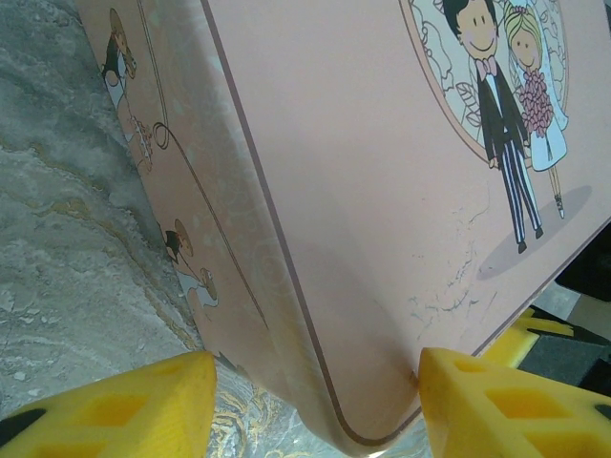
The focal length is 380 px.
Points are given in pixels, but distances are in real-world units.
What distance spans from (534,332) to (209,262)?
140 millimetres

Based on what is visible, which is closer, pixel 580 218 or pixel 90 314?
pixel 90 314

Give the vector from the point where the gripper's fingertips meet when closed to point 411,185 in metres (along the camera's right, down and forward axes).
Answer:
(0.026, -0.047, 0.006)

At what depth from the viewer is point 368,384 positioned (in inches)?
3.39

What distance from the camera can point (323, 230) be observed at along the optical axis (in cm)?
8.2

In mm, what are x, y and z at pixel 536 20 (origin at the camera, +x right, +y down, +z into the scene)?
(93, -86, 152)

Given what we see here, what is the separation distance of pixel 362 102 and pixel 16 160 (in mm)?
111

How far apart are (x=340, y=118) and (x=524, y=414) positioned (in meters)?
0.072

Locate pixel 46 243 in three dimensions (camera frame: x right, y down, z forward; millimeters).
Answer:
(-87, 5, 122)

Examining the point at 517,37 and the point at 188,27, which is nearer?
the point at 188,27

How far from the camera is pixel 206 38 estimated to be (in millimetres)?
70

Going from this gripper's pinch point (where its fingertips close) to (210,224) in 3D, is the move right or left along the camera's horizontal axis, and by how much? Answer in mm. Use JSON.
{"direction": "left", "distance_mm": 26}

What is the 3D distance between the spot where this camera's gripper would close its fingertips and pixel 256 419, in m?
0.086

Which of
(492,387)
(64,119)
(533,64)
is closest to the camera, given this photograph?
(492,387)

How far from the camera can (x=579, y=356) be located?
0.537ft

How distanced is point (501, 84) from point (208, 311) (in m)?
0.130

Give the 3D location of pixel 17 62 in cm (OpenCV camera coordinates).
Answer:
(-9.5, -5.4, 12.0)

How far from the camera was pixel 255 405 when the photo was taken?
0.161 meters

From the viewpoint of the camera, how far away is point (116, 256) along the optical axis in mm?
134

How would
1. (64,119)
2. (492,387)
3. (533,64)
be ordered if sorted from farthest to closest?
(533,64), (64,119), (492,387)

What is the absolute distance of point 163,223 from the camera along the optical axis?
13.3 centimetres

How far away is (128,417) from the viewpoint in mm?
72

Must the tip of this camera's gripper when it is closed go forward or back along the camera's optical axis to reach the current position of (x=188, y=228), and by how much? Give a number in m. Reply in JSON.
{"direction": "forward", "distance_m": 0.018}

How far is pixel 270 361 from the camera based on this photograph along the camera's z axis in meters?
0.096

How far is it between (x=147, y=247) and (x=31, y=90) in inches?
2.50

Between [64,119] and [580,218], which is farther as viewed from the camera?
[580,218]

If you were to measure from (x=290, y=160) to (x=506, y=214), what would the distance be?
0.088 metres
